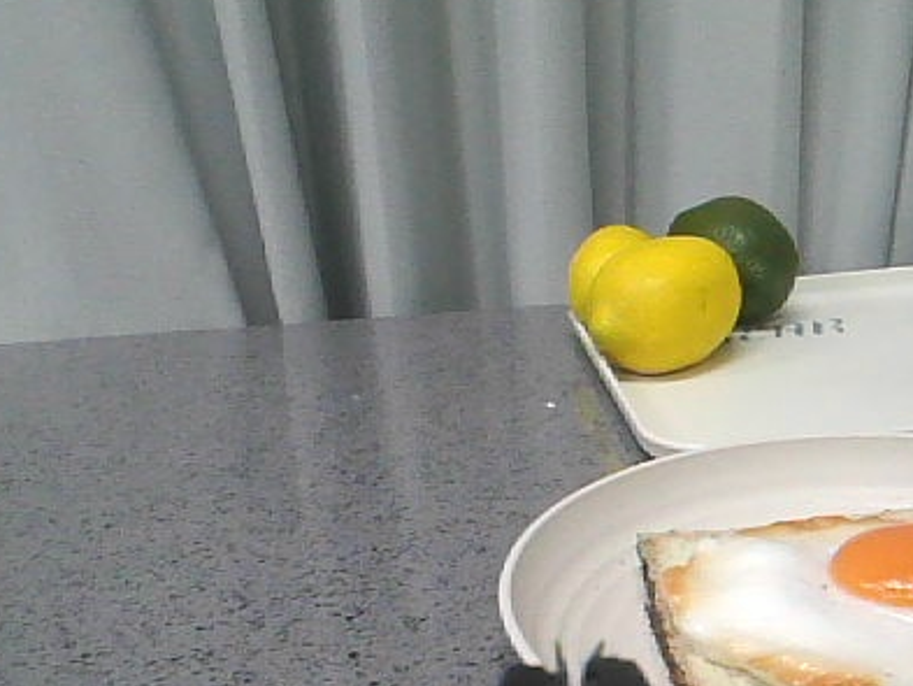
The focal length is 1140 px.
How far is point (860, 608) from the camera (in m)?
0.274
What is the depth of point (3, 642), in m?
0.340
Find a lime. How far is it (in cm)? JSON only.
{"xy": [756, 238], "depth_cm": 58.7}
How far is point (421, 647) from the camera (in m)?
0.321
